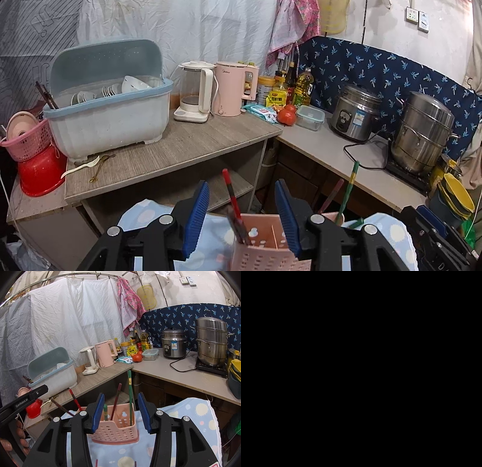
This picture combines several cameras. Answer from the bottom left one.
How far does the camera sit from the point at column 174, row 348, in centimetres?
69.1 centimetres.

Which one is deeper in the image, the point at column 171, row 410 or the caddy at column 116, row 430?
The point at column 171, row 410.

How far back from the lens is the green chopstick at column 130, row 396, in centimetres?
26.2 centimetres.

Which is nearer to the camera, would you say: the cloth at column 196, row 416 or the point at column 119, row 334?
The cloth at column 196, row 416.

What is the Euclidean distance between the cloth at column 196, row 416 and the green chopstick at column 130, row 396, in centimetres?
28.5 centimetres.

